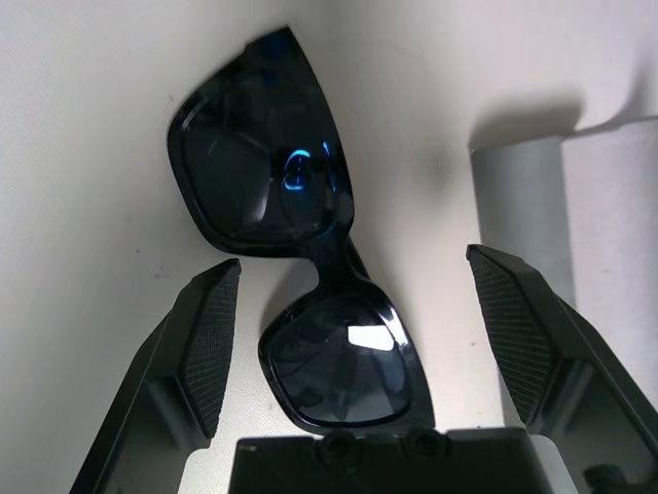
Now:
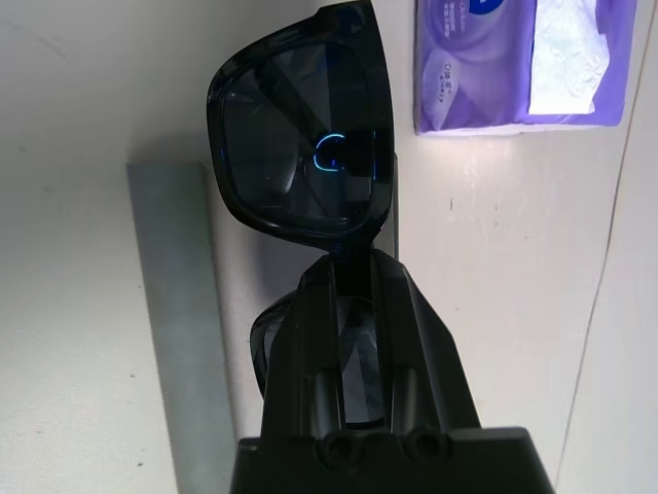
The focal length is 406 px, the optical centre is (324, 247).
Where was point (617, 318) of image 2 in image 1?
out of view
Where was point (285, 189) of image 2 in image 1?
moved
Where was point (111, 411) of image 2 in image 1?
[459, 398]
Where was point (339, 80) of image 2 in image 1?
moved
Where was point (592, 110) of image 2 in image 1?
out of view
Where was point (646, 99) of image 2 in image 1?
out of view
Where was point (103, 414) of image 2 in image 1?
[453, 401]
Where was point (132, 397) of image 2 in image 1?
[474, 386]
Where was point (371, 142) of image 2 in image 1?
moved
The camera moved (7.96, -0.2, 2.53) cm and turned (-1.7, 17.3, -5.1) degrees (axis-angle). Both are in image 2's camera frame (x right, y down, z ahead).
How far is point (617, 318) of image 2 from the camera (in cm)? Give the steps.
Same point in image 1: out of view, so can't triangulate
Estimated depth ≈ 35.2 cm
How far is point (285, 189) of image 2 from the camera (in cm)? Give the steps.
Same point in image 1: it moved, so can't triangulate
Estimated depth ≈ 11.6 cm
